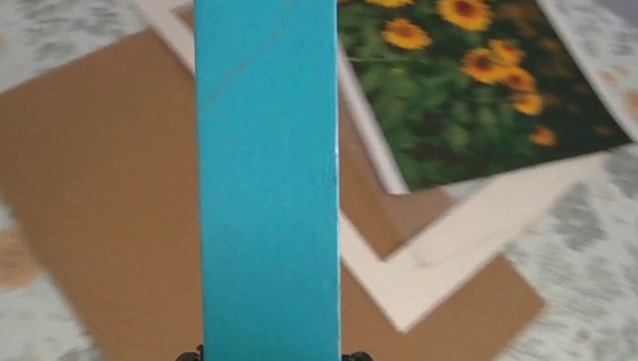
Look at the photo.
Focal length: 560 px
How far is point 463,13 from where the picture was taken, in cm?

approx. 61.6 cm

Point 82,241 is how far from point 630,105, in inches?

approx. 22.2 in

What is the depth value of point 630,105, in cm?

approx. 61.7 cm

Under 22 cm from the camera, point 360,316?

nope

